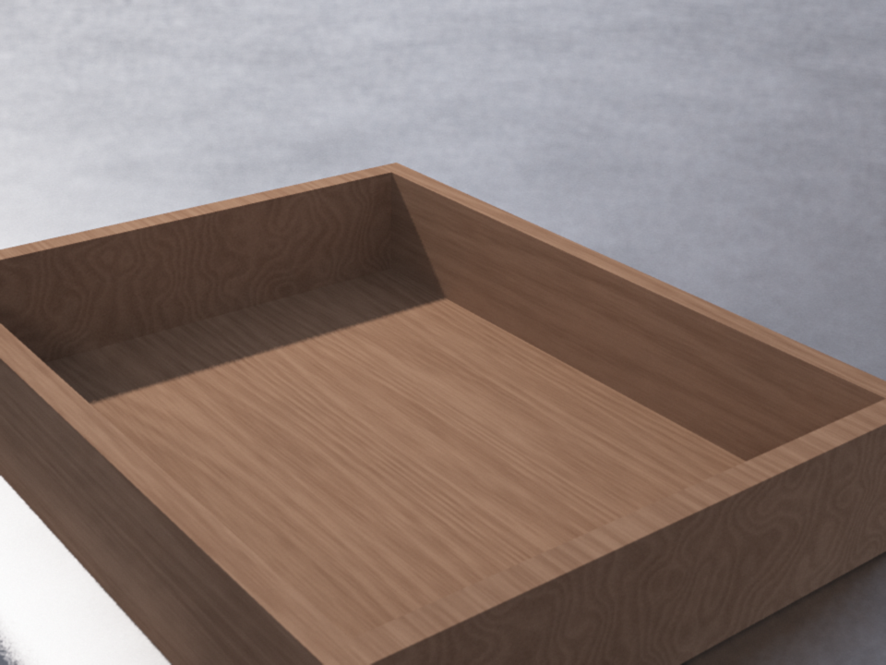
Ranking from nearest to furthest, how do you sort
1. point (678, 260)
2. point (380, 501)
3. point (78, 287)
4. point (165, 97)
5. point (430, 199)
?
point (380, 501) → point (78, 287) → point (430, 199) → point (678, 260) → point (165, 97)

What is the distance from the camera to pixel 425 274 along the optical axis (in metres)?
0.418

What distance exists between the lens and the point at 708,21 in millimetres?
777

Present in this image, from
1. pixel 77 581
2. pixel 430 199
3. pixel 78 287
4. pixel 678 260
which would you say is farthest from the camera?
pixel 678 260

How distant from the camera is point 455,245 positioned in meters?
0.402

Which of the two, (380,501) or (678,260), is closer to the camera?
(380,501)

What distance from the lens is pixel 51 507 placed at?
0.977ft

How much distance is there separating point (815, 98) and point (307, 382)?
0.365 m

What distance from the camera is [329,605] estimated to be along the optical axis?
275 millimetres

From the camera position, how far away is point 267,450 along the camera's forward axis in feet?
1.081

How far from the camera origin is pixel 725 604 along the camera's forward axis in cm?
26.8

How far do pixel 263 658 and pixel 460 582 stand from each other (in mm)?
65

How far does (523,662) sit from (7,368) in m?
0.135

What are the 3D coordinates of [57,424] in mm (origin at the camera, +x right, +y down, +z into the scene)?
(-79, 19, 281)

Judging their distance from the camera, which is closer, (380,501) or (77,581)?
(77,581)

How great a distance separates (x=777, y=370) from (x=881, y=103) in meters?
0.358

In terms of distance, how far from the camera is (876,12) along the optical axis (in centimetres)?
80.8

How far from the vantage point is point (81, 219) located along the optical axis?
47.5 cm

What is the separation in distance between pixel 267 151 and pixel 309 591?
300 mm

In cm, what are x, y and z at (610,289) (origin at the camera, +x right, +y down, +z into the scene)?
(4.3, -1.1, 35.3)

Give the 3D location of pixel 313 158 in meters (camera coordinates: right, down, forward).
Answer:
(-0.051, -0.068, 0.541)

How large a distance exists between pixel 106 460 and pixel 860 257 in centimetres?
28.7
